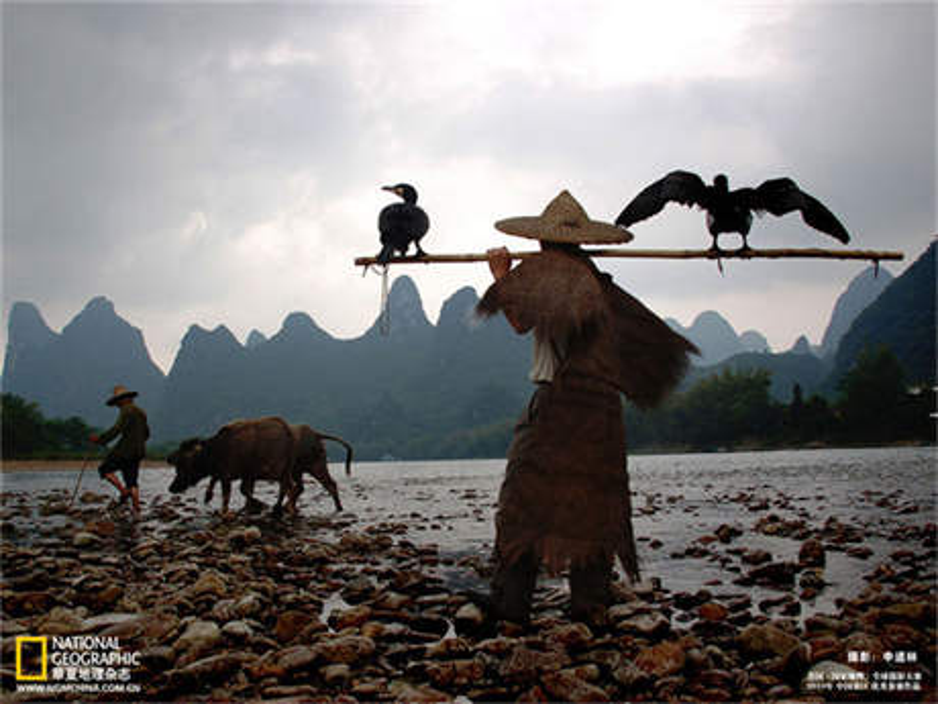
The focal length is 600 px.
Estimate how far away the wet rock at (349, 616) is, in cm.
395.7
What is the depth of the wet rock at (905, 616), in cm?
360.4
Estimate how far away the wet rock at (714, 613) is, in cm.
394.6
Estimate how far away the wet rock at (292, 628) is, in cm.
374.0
